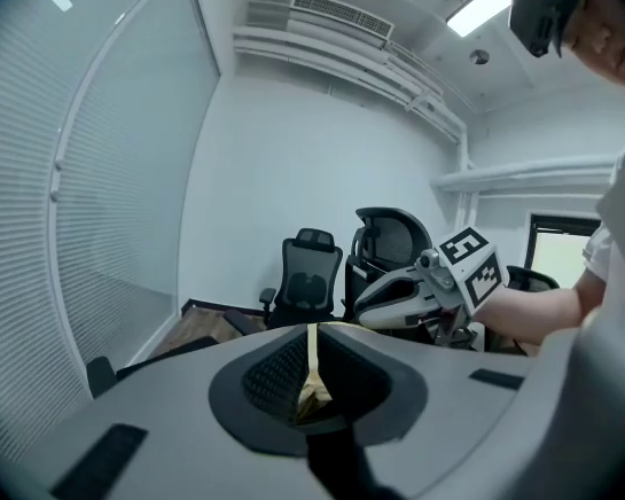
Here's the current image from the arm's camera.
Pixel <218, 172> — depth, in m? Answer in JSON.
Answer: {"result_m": 1.444}
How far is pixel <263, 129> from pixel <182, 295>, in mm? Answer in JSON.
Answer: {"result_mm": 1891}
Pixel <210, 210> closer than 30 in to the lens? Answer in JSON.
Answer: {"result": false}
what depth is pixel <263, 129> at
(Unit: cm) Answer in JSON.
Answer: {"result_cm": 151.3}
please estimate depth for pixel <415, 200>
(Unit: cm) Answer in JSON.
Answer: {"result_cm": 205.2}
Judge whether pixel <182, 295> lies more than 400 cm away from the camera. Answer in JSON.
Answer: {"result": false}
